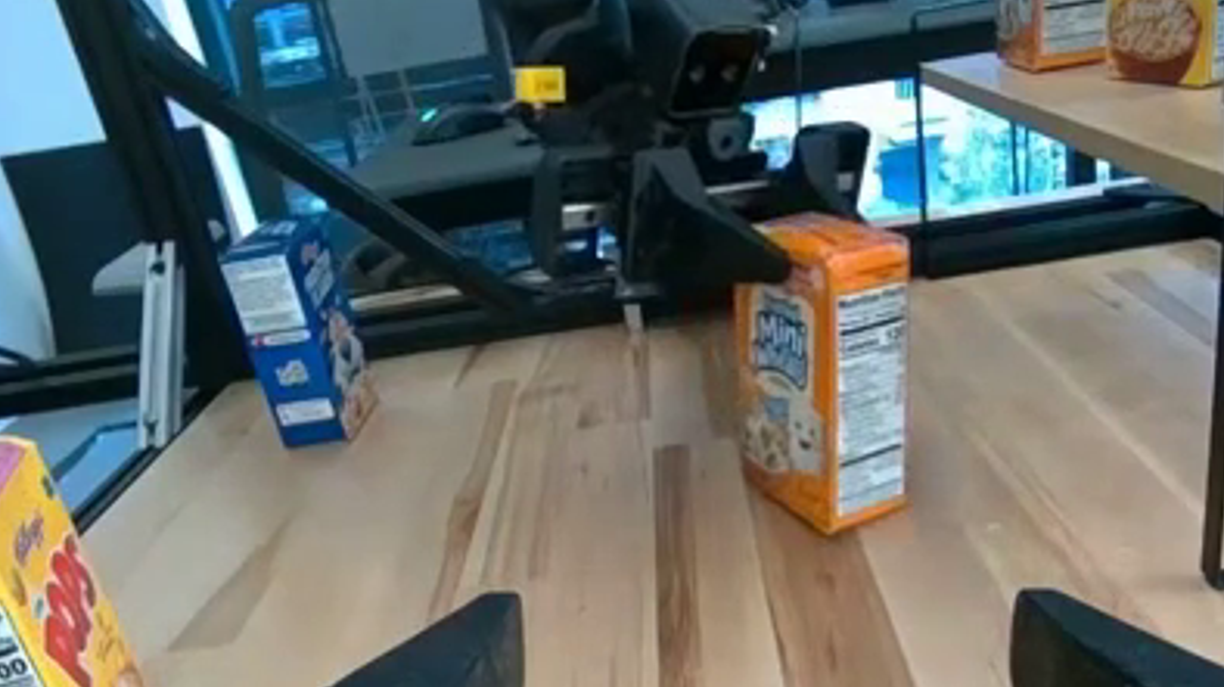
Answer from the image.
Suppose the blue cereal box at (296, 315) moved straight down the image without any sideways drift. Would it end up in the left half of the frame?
yes

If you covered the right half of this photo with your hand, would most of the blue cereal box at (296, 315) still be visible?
yes

